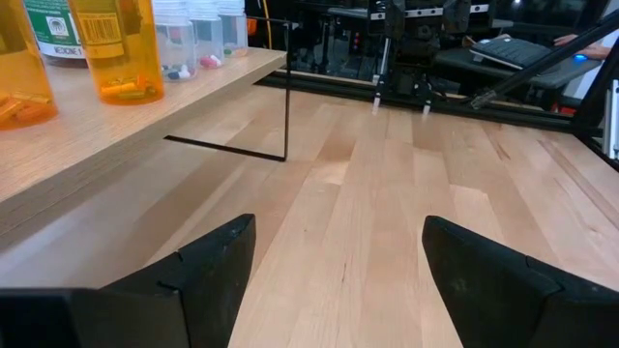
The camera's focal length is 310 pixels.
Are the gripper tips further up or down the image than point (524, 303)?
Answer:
Up
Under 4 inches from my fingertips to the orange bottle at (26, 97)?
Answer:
No
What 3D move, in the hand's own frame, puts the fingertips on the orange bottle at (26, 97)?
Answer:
Left by 6.0 inches; up by 1.6 inches; forward by 2.4 inches
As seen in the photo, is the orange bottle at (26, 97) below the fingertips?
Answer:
No
